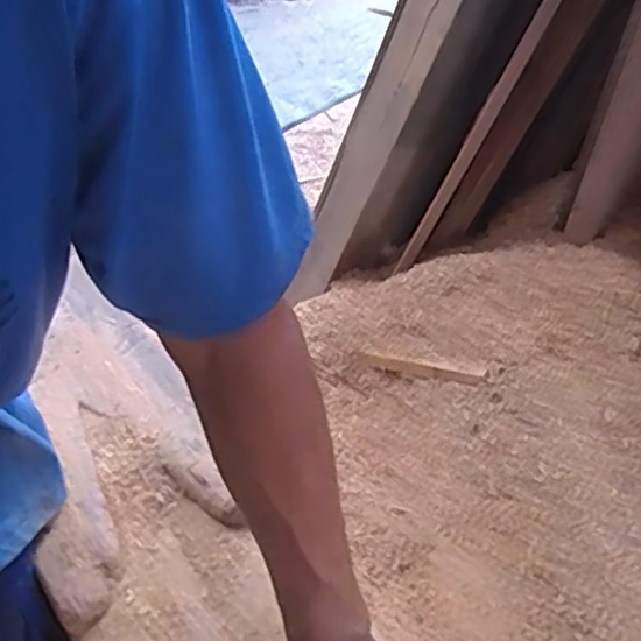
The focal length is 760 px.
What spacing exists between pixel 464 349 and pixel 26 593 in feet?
2.093

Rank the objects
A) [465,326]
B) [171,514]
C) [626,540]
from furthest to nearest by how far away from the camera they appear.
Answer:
[465,326]
[626,540]
[171,514]

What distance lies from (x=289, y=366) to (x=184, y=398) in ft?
0.859

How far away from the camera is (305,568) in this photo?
46.9 cm

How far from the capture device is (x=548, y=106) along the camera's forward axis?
3.738ft

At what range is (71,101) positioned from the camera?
0.892ft

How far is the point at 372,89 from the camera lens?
3.938 ft

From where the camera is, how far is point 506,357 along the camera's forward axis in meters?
0.990

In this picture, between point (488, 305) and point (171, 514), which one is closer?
point (171, 514)

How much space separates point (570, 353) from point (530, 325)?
65 mm

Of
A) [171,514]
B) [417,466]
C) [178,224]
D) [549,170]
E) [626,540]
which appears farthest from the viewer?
[549,170]

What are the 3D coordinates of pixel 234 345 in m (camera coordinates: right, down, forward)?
(-0.049, 0.014, 0.435)

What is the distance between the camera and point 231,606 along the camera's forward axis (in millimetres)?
569

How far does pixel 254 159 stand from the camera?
0.354 m

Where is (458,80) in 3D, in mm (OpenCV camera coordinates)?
(230, -398, 1251)

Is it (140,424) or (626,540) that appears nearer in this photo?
(140,424)

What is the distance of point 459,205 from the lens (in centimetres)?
127.2

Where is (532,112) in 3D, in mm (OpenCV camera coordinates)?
(328, -322, 1166)

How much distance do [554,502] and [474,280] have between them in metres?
0.370

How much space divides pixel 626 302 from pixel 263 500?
2.249 ft

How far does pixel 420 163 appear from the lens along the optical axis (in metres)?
1.328

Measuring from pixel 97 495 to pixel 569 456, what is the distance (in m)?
0.517

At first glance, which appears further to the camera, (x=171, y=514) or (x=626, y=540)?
(x=626, y=540)
